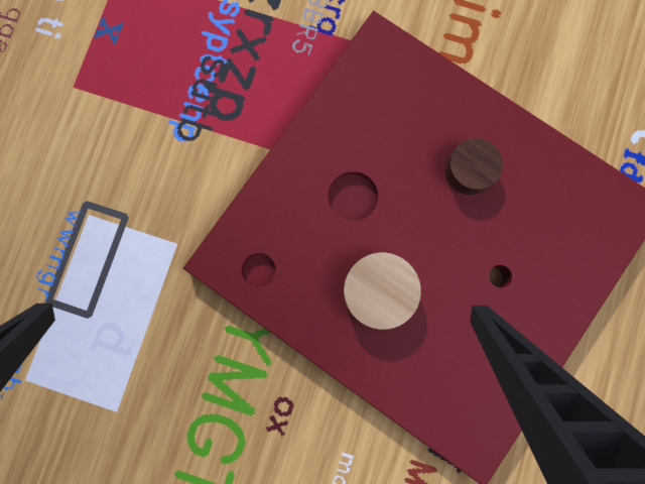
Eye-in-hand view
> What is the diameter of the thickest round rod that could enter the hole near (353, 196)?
Approx. 19 mm
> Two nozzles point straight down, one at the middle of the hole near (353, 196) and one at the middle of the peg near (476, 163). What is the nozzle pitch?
Approx. 46 mm
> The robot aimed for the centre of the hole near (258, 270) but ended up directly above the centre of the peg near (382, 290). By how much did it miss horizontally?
Approx. 47 mm
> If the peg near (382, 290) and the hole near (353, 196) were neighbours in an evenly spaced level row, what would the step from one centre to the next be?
Approx. 38 mm
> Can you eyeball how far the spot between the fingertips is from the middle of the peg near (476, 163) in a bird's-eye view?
Approx. 88 mm
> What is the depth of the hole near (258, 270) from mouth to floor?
Approx. 4 mm
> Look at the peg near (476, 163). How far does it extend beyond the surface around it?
Approx. 10 mm
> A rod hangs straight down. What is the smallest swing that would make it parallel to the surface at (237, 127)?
Approx. 90 degrees
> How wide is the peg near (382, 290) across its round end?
Approx. 27 mm
